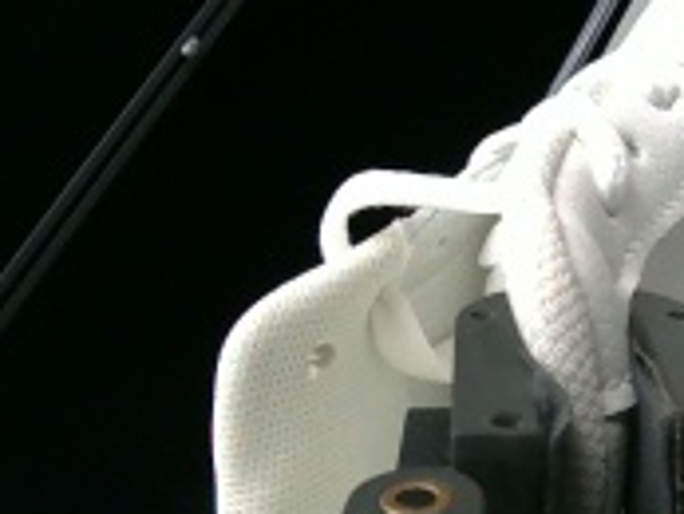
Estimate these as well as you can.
Q: Nearer to camera: the spot at (29, 413), or the soft tongue located at (575, 357)?
A: I'd say the soft tongue located at (575, 357).
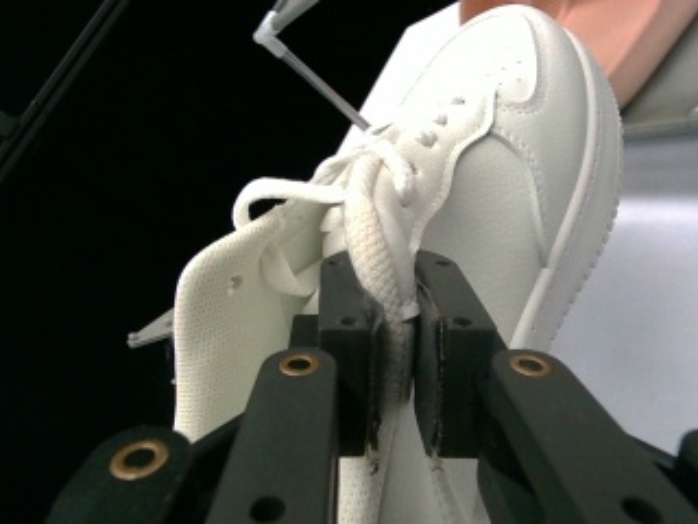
Q: Nearer to camera: the spot at (690, 145), or the spot at (38, 346)?
A: I'd say the spot at (690, 145).
